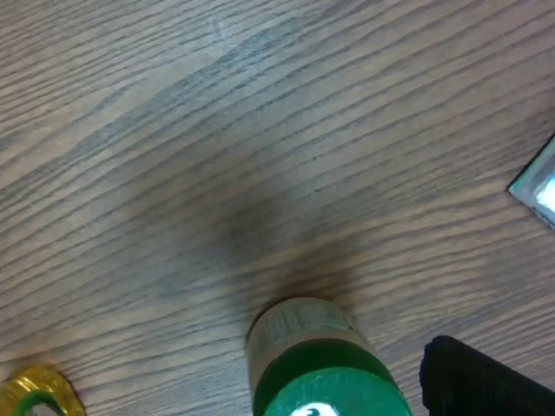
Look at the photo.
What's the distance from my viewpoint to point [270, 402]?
Approximately 7.6 inches

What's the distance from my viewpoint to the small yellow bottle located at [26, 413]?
Approximately 8.7 inches

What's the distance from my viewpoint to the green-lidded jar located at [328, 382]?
Approximately 7.4 inches

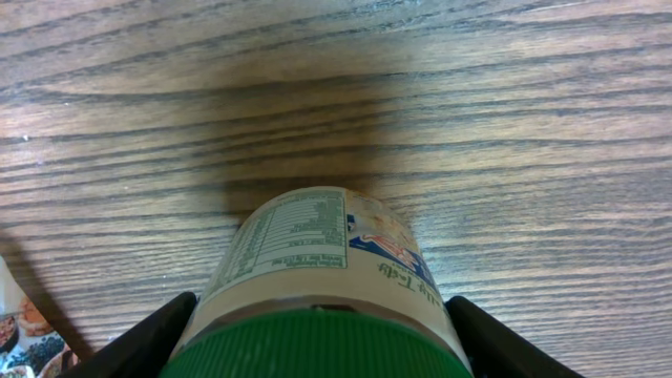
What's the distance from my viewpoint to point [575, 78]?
Approximately 4.0 inches

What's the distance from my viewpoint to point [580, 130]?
Approximately 4.3 inches

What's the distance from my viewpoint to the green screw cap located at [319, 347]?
Approximately 2.2 inches

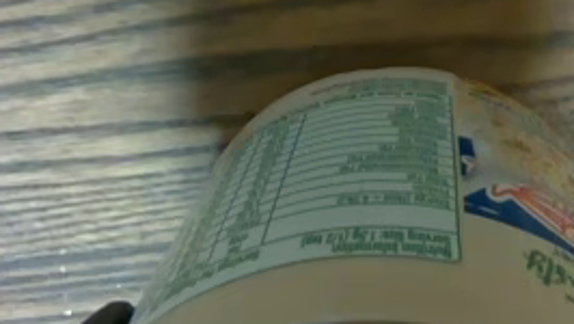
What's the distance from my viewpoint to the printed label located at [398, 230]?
Approximately 2.9 inches

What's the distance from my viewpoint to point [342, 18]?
Approximately 4.2 inches

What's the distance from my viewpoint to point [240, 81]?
Approximately 4.6 inches

